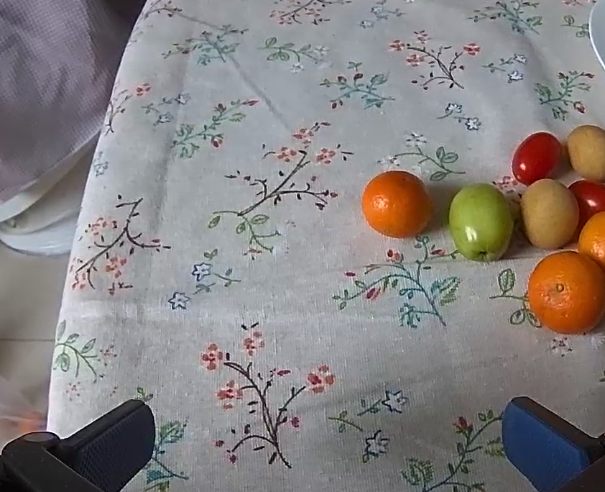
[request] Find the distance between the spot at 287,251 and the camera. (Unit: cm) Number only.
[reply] 24.0
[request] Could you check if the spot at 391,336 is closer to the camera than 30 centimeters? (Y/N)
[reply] Y
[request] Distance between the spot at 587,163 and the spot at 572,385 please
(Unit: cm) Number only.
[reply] 10.8
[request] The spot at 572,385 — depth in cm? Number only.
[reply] 18.5
